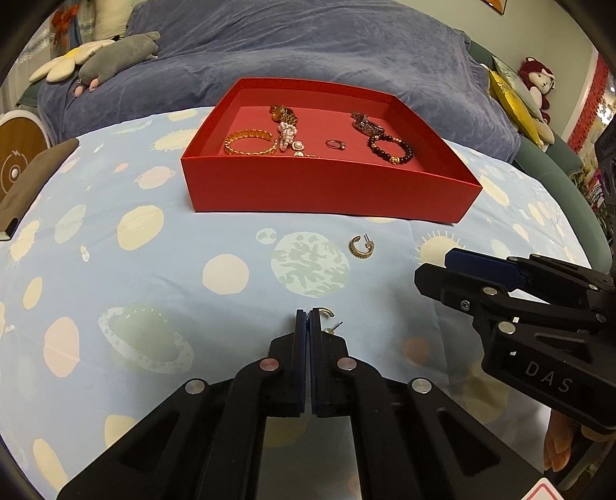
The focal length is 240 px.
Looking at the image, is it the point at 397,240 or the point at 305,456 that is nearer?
the point at 305,456

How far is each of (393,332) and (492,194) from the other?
0.970 ft

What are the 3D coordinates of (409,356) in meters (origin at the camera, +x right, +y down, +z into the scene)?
(0.060, 0.059, 0.126)

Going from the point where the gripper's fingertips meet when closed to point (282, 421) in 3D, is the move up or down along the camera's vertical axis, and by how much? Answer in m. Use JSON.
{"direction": "down", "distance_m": 0.046}

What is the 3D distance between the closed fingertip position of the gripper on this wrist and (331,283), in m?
0.030

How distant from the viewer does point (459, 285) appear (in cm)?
10.0

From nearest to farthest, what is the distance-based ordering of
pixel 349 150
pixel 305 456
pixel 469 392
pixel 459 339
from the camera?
1. pixel 305 456
2. pixel 469 392
3. pixel 459 339
4. pixel 349 150

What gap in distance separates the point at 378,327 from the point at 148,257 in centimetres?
15.9

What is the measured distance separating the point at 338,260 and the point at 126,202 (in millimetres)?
191

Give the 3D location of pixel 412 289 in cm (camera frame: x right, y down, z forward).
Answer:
(7.2, 2.1, 15.5)

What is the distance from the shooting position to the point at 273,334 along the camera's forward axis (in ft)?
0.411

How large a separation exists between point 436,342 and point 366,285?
6.2 centimetres

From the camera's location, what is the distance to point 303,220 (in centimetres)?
17.6

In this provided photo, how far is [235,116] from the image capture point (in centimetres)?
26.7

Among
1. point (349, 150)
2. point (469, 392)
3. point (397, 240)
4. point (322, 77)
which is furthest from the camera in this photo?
point (322, 77)

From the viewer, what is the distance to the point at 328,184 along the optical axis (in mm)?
158

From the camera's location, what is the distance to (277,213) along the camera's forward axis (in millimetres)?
177

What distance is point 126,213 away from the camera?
157 mm

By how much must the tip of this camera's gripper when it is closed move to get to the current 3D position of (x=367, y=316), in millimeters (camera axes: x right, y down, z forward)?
(36, 0, 9)

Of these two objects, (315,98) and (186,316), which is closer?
(186,316)

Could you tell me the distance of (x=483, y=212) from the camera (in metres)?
0.230

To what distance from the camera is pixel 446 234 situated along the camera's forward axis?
0.633 ft

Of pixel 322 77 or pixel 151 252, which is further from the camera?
pixel 322 77

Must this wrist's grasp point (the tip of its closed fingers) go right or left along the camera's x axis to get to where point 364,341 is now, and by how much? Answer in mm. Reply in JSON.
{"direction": "right", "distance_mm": 32}

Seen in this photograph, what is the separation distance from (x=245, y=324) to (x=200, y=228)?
0.080 metres

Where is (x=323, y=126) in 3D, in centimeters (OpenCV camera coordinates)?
(1.9, -17.3, 27.9)

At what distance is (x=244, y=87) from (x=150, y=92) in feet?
1.896
